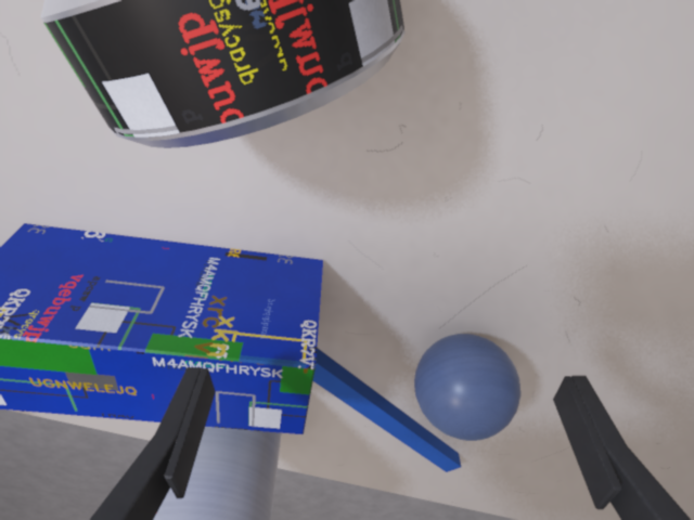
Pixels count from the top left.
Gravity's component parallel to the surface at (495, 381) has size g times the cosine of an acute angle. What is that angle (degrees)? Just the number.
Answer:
28
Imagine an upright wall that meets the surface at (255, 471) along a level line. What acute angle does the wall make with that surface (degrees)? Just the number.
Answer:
0
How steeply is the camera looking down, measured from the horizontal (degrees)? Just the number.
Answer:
51
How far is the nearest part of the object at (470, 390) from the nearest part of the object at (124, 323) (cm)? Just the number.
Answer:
5.9
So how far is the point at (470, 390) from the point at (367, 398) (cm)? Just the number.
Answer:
8.5
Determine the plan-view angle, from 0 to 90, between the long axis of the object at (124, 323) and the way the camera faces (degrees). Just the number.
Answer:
81
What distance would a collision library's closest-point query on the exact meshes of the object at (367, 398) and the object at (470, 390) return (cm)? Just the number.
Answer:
4.0
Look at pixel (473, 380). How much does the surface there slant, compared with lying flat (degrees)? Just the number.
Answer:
61
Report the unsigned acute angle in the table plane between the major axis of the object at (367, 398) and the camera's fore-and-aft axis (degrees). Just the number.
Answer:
40
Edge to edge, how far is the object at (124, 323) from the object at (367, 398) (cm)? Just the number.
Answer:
1.6
